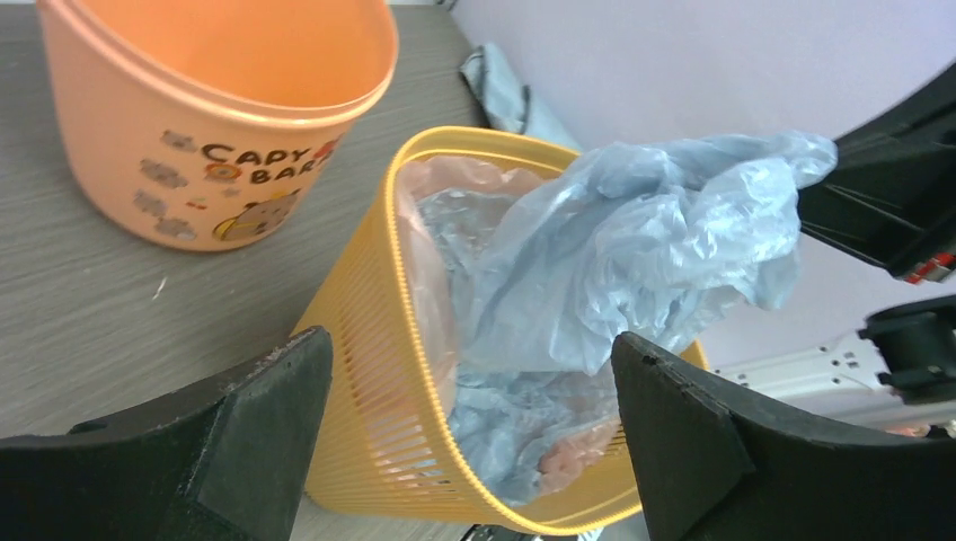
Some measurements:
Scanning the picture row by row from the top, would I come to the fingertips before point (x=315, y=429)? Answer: Yes.
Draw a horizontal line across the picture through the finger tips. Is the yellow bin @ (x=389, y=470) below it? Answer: Yes.
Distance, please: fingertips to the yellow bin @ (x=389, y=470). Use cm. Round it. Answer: 18 centimeters.
